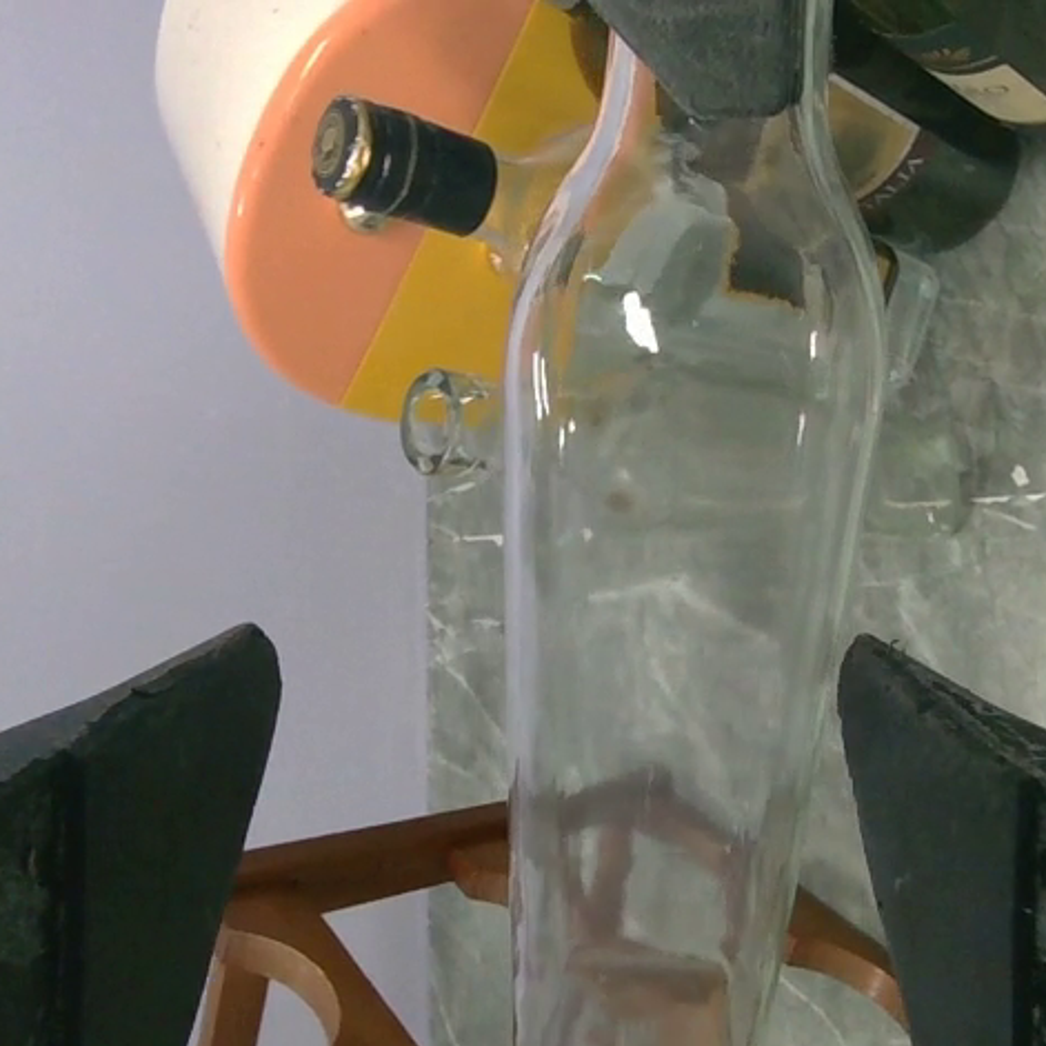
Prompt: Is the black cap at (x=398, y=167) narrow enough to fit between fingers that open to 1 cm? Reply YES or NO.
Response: NO

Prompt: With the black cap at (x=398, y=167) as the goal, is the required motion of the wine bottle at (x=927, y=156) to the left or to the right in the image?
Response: left

